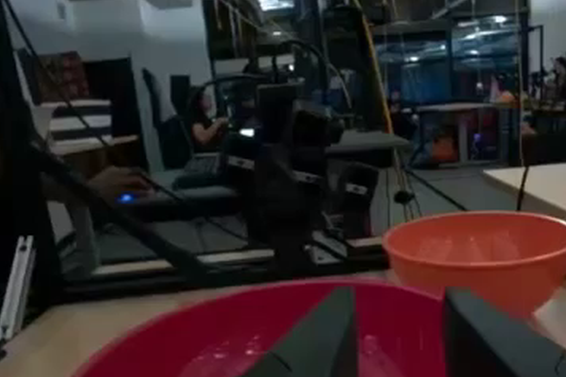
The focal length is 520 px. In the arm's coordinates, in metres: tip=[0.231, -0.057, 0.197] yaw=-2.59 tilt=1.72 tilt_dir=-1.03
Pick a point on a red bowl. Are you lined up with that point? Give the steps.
Red bowl: pixel (201, 374)
Spot straight below the gripper: below the image
Gap right in the image ≈ -0.133 m
Gap up in the image ≈ 0.251 m
Image right, in the arm's axes = (cos(yaw), sin(yaw)) = (cos(-2.59), sin(-2.59)) = (-0.852, -0.524)
Image up, in the arm's axes = (-sin(yaw), cos(yaw)) = (0.524, -0.852)
Move = gap right · image right + gap up · image up = -0.133 · (-0.852, -0.524) + 0.251 · (0.524, -0.852) = (0.245, -0.144) m
Goal = tip + move = (0.231, -0.057) + (0.245, -0.144) = (0.476, -0.201) m
Length of the move = √(0.245² + (-0.144)²) = 0.284 m
Lined up (within 0.02 m)? 0.284 ≥ 0.02, so no
